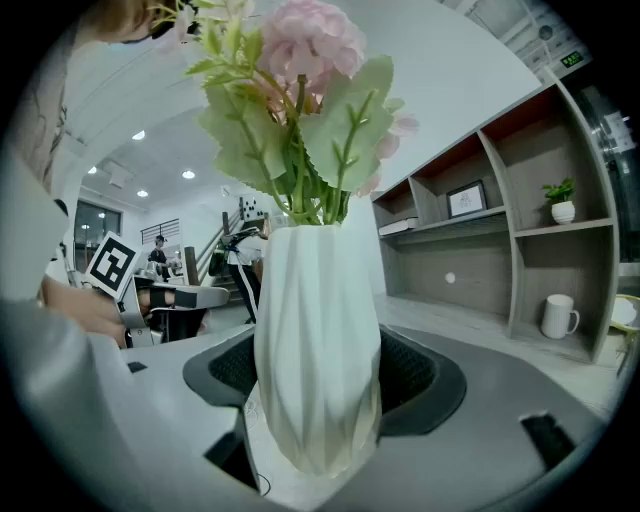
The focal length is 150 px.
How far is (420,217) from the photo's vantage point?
0.512 metres

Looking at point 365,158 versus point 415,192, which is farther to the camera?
point 415,192

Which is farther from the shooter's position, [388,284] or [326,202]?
[388,284]

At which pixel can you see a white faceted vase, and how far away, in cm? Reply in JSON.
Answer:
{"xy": [321, 329], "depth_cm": 6.0}

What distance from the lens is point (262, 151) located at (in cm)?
6.2

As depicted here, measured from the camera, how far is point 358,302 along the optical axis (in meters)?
0.067

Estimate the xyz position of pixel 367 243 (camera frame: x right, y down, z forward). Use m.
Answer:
(0.397, -0.096, 1.237)

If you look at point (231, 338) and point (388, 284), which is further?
point (388, 284)

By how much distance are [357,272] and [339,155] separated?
5.7cm

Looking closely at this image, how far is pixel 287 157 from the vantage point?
0.071 meters

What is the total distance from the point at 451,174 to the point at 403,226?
0.287 m

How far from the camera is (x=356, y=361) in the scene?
59 mm

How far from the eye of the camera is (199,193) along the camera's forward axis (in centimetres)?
318.4

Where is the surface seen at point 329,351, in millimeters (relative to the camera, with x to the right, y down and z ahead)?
(4, 42, 59)

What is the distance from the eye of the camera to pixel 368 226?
1177 mm

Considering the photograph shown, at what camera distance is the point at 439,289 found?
1.930ft

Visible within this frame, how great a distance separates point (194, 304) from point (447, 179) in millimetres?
807

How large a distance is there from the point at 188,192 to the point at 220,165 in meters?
4.857
